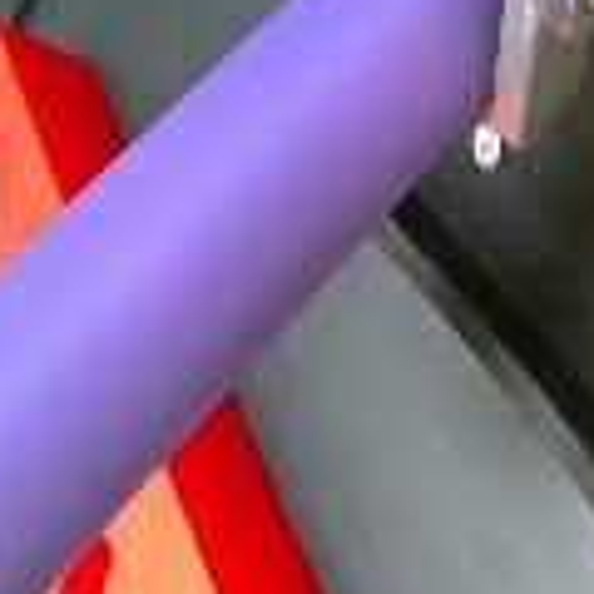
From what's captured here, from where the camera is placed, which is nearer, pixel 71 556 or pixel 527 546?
pixel 71 556

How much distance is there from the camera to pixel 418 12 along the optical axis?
0.137 meters

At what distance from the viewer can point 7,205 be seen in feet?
1.031

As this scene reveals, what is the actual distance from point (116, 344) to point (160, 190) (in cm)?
2.0

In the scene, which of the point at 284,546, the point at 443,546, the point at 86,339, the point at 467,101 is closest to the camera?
the point at 86,339

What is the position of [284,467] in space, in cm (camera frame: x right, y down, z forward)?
(-0.4, 4.7, 29.8)

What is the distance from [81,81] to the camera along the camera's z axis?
35.2cm

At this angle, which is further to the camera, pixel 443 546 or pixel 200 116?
pixel 443 546

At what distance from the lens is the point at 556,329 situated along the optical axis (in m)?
0.236

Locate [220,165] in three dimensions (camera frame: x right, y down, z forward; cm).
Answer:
(-1.2, -1.6, 13.0)

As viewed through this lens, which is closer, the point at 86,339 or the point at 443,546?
the point at 86,339

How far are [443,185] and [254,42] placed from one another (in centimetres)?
13.2

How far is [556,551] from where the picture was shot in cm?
24.1

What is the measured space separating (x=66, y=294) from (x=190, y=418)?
0.086ft

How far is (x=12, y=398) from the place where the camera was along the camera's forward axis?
0.400 ft

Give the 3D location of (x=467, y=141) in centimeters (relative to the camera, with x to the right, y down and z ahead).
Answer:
(5.8, -3.9, 25.5)

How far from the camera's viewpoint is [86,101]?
0.346 m

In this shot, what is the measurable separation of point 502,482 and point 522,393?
0.220 ft

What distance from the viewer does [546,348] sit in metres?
0.229

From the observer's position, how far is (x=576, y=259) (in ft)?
0.765

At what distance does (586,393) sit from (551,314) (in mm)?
25

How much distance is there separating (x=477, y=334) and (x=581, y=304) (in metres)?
0.052

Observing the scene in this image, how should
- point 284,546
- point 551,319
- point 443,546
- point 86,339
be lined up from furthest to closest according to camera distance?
point 284,546 → point 443,546 → point 551,319 → point 86,339
